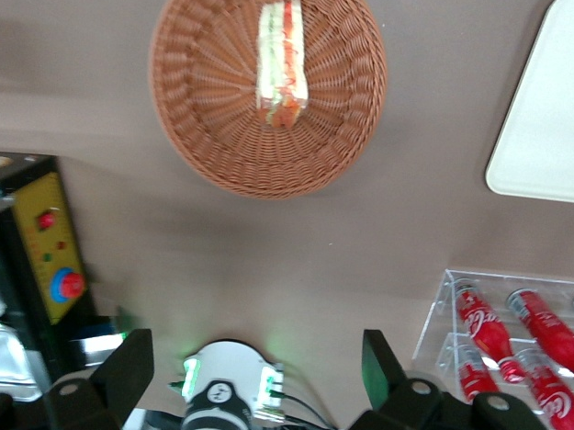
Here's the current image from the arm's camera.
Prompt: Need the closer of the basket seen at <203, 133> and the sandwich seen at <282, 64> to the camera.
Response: The sandwich is closer.

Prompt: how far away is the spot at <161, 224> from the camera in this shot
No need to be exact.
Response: 60 cm from the camera.

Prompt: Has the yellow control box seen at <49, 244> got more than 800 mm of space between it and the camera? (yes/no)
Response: no

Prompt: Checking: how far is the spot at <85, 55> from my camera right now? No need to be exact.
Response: About 49 cm.

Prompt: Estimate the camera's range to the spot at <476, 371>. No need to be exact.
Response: About 54 cm.

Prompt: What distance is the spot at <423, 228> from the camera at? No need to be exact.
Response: I'd estimate 58 cm.

